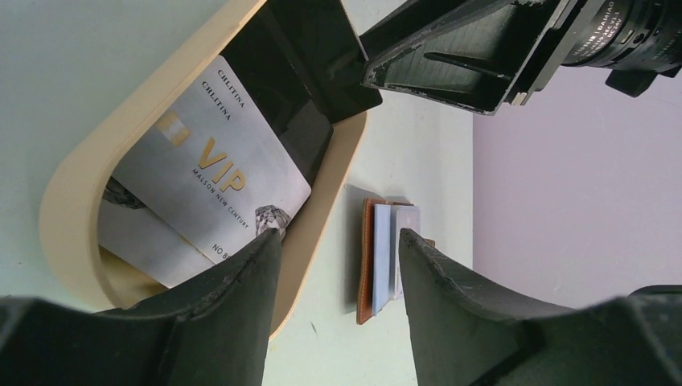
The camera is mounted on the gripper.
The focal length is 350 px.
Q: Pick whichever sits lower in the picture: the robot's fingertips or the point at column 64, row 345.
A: the point at column 64, row 345
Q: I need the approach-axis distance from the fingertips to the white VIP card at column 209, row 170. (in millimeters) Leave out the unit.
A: 17
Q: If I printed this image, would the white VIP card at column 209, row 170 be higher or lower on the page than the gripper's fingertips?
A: higher
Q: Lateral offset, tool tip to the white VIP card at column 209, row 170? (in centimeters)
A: 5.4 to the left
